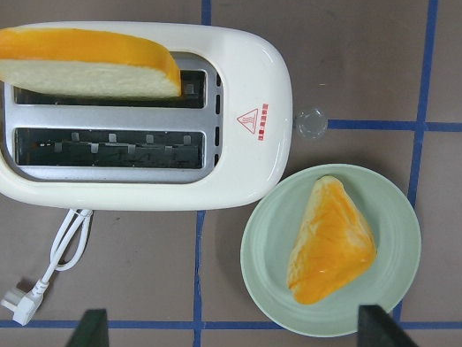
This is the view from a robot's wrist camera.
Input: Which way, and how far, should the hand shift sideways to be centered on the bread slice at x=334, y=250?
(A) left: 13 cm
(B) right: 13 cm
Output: B
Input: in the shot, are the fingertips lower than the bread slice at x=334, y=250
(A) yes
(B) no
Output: A
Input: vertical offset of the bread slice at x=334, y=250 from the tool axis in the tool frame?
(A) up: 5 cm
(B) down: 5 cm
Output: B
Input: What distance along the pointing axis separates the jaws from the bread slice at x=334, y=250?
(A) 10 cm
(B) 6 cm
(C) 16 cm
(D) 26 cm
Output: D
